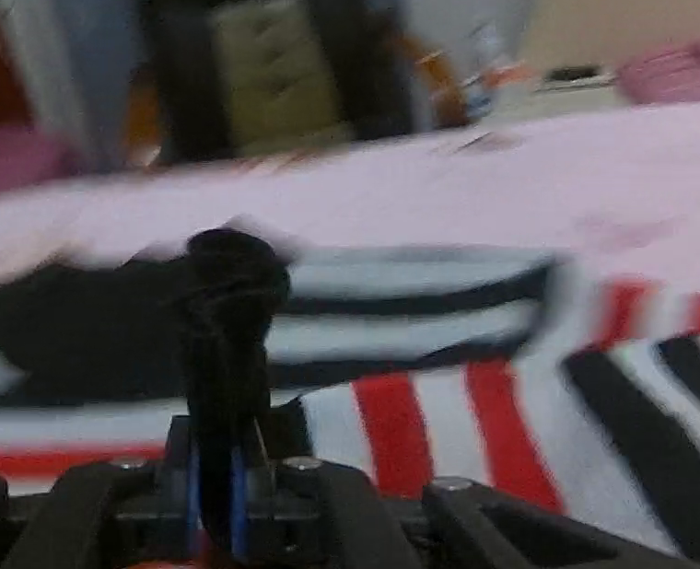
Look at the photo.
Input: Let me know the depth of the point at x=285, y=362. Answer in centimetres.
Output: 26.7 centimetres
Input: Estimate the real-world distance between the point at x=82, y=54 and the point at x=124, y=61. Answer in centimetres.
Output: 10.1 centimetres
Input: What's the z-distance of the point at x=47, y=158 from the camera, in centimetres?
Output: 147.7 centimetres
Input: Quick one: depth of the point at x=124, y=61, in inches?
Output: 56.9 inches
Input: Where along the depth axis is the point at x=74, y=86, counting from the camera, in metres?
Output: 1.528 metres
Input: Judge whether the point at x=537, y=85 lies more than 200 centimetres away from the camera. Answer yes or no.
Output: no
